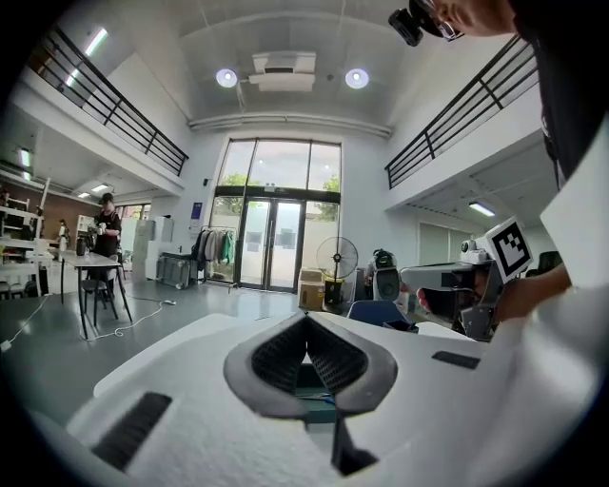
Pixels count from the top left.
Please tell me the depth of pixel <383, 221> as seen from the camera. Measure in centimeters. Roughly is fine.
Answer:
approximately 361 centimeters
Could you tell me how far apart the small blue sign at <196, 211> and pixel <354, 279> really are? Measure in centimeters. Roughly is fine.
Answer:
approximately 441 centimeters
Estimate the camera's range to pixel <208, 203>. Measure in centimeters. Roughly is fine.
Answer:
approximately 340 centimeters
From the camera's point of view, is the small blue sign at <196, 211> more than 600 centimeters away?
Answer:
no
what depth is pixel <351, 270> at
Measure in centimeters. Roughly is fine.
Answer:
approximately 316 centimeters
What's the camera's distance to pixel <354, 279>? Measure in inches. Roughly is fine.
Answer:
approximately 127 inches
